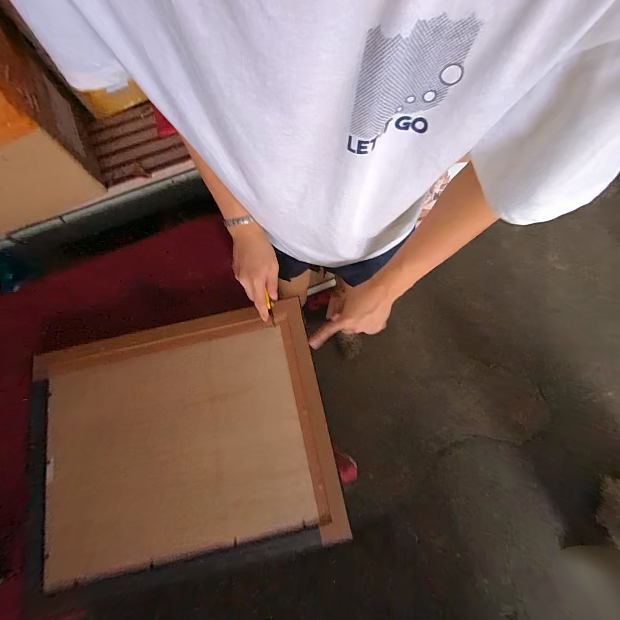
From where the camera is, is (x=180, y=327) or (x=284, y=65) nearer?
(x=284, y=65)

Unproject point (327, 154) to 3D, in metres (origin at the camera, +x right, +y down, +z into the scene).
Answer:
(0.015, -0.140, 0.261)

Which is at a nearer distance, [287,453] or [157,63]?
[157,63]

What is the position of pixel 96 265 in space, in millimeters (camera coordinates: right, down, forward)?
(-558, -115, 752)

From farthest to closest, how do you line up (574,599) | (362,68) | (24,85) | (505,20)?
1. (574,599)
2. (24,85)
3. (362,68)
4. (505,20)

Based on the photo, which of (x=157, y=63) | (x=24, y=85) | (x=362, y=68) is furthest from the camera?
(x=24, y=85)

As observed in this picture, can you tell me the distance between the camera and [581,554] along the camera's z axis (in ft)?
3.657

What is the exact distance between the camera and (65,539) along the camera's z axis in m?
0.474

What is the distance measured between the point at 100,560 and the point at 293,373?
1.390 feet

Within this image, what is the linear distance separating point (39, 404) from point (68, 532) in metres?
0.221

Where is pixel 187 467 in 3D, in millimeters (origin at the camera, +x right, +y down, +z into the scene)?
(-216, 276, 511)

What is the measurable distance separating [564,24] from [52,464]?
79.6 centimetres

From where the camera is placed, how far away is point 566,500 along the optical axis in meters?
1.226

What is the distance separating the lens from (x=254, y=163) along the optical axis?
0.303 metres

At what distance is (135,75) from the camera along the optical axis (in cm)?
26.7

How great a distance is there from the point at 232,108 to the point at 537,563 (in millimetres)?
1734

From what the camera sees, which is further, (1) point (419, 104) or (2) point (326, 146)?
(2) point (326, 146)

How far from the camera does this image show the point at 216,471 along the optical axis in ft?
1.656

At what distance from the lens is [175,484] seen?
0.504 metres

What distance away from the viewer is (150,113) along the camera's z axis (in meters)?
0.711

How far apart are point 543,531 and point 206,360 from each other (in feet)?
5.055

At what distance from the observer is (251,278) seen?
48.9 centimetres

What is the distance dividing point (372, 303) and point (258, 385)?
256 millimetres
